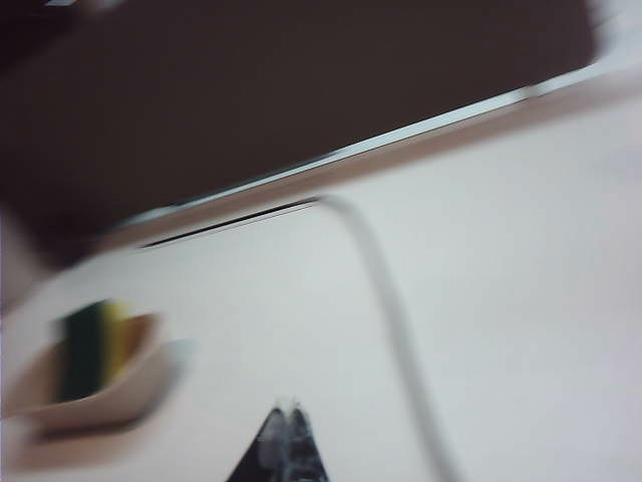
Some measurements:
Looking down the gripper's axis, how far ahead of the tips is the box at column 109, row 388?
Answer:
Approx. 19 cm.
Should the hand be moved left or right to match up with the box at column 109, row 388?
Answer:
Hmm, left.
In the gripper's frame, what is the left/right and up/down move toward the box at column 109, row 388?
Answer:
The gripper should go 17 cm to the left and 22 cm down.
